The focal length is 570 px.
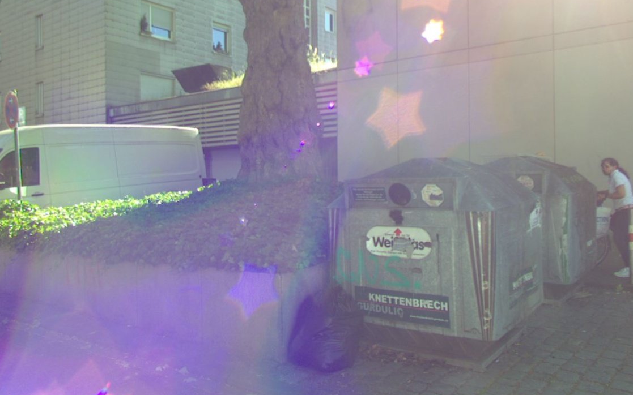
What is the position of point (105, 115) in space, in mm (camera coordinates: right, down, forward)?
(-7670, -2921, 19843)

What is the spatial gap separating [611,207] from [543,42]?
15.0 feet

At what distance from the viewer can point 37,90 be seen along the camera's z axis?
22.8 metres

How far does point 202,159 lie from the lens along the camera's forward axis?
13.8 metres

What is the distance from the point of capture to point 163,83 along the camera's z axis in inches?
872

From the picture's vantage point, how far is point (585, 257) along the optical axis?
6.57 metres

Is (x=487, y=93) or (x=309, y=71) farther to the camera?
(x=487, y=93)

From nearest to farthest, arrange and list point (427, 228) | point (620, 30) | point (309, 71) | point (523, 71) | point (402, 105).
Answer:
point (427, 228) → point (309, 71) → point (620, 30) → point (523, 71) → point (402, 105)

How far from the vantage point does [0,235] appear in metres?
7.43

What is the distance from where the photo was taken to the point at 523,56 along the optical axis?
11.7m

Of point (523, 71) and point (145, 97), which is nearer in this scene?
point (523, 71)

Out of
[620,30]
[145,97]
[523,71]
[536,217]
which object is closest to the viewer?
[536,217]

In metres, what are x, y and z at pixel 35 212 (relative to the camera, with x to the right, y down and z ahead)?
(-4.46, 0.24, 8.61)

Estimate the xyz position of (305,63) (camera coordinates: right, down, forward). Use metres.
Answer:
(-0.20, -2.22, 9.57)

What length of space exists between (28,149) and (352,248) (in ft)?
25.9

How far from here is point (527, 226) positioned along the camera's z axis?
4.86 meters

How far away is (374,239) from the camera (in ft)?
15.8

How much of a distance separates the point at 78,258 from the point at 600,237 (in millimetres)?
6251

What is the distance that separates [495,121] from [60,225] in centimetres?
881

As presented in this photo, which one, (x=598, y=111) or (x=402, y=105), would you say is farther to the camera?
(x=402, y=105)

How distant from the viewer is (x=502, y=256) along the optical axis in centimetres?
438

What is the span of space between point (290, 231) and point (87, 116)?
17.2m

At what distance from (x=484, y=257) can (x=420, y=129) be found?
9007 mm
